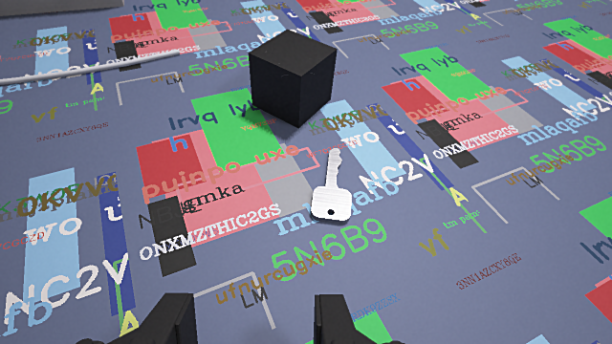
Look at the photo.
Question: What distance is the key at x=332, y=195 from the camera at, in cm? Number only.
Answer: 19.8

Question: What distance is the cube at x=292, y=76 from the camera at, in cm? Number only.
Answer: 21.2

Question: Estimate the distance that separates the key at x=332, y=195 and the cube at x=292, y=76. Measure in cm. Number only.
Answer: 7.6

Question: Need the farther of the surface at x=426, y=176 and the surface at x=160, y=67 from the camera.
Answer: surface at x=160, y=67

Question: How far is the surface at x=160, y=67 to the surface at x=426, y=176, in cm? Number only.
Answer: 21.5

